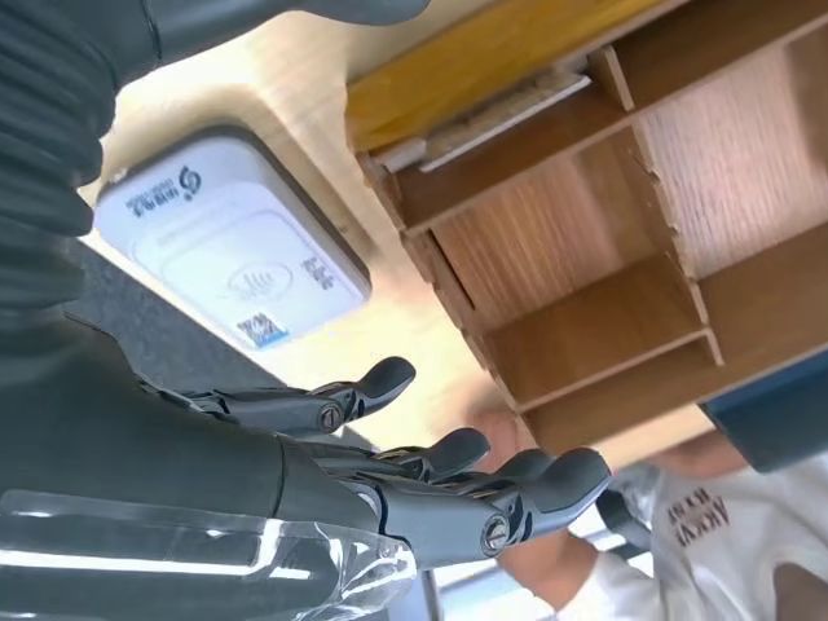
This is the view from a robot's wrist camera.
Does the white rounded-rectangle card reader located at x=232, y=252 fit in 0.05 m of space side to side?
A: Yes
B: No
B: No
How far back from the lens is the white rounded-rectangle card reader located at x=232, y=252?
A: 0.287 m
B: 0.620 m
A: 0.287 m
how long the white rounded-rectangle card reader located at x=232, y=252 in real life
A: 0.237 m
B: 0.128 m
B: 0.128 m
